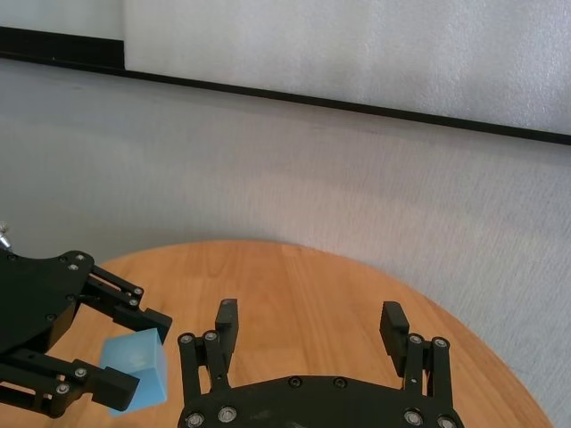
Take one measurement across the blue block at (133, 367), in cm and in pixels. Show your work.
Actual size ≈ 4.0 cm
Opposite edges: (127, 335), (142, 407)
Apparent size = √((142 − 127)² + (407 − 335)²) = 74 px
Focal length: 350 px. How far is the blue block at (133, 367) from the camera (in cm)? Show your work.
Distance = focal length × actual size ÷ apparent size = 350 × 4.0 ÷ 74 = 18.9 cm
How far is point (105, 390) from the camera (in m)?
0.17
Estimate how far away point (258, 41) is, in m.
0.49
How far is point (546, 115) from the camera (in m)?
0.40
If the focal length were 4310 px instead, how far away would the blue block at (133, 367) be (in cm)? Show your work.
Distance = focal length × actual size ÷ apparent size = 4310 × 4.0 ÷ 74 = 233.0 cm
